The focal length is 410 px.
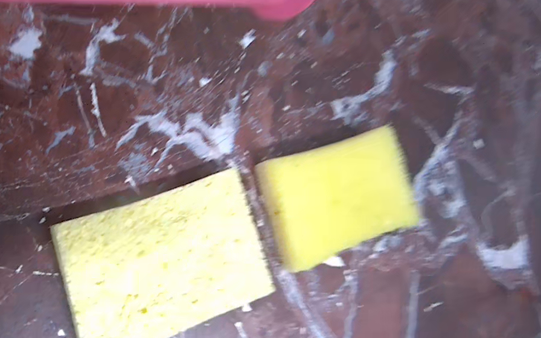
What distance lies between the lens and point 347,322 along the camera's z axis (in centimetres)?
31.7

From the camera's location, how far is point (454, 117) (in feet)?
1.403

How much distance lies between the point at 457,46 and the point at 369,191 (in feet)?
0.668

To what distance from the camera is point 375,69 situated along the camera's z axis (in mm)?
382

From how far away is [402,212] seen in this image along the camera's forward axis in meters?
0.337

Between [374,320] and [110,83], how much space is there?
0.247m

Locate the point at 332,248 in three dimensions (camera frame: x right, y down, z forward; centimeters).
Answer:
(3.6, 4.9, 29.4)

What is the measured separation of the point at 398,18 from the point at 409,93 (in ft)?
0.214

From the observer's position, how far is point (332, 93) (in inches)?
13.73

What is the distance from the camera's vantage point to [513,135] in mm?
473

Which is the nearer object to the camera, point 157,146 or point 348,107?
point 157,146

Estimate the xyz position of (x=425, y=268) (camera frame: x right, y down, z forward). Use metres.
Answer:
(0.113, 0.074, 0.372)

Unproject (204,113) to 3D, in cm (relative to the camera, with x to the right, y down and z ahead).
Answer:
(-4.6, -3.6, 27.6)

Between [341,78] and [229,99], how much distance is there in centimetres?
10.7

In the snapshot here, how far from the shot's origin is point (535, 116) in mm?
500

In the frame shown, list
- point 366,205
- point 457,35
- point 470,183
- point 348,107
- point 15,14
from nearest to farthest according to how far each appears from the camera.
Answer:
point 15,14 → point 366,205 → point 348,107 → point 470,183 → point 457,35

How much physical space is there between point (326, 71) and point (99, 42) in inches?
7.21

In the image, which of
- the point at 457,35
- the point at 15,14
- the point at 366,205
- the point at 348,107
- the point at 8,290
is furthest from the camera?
the point at 457,35

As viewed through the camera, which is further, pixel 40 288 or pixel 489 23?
pixel 489 23

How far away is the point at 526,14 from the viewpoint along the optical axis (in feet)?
1.732

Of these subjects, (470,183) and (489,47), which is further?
(489,47)

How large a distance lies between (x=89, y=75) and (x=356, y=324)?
0.247 metres

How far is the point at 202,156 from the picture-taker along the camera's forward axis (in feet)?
0.886
